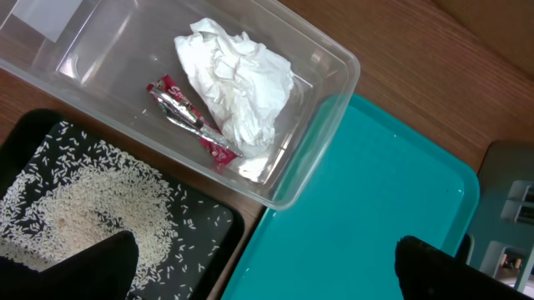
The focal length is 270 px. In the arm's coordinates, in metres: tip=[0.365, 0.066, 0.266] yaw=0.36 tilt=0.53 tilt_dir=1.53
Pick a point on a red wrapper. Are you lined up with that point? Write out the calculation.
Red wrapper: pixel (223, 155)
Where the gripper would land: (227, 189)
Offset right in the image ≈ 0.000 m
Offset up in the image ≈ 0.033 m
Image right, in the arm's axes = (cos(yaw), sin(yaw)) = (cos(0.36), sin(0.36)) = (0.936, 0.352)
Image up, in the arm's axes = (-sin(yaw), cos(yaw)) = (-0.352, 0.936)
Move = offset right × image right + offset up × image up = 0.000 × (0.936, 0.352) + 0.033 × (-0.352, 0.936) = (-0.012, 0.031) m
New position = tip + move = (0.365, 0.066) + (-0.012, 0.031) = (0.353, 0.097) m
Distance to move = √((-0.012)² + 0.031²) = 0.033 m
Lined up (within 0.02 m)? 0.033 ≥ 0.02, so no
